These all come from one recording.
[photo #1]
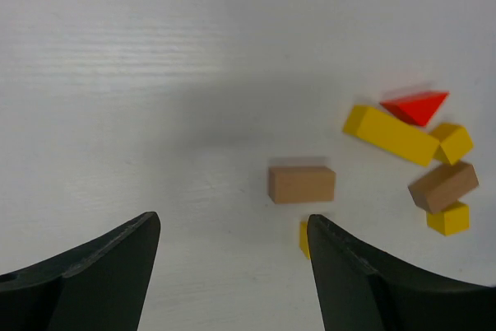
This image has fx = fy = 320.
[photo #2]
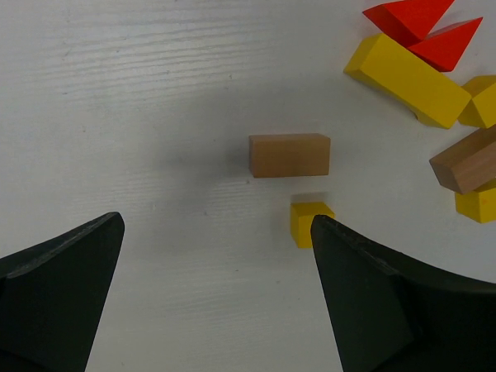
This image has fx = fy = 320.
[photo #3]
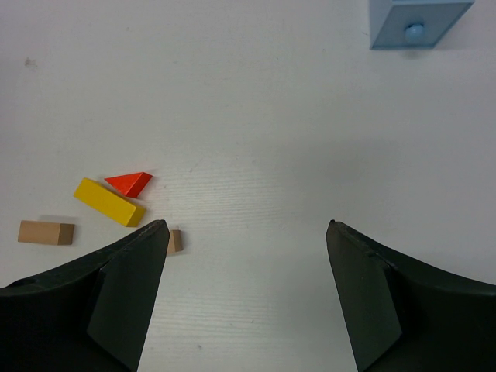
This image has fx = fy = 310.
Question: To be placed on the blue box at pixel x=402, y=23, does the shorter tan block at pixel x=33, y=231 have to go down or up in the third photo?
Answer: up

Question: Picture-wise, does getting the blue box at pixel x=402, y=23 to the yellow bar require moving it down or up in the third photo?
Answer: down

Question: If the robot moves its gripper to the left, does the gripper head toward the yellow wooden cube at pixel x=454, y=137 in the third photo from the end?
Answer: no

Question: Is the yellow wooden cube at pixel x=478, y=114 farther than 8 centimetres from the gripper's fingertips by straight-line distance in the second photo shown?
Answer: yes

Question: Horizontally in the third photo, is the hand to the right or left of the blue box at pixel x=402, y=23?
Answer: left

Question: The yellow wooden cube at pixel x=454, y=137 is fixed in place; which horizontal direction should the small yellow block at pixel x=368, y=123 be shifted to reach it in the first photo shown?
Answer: right

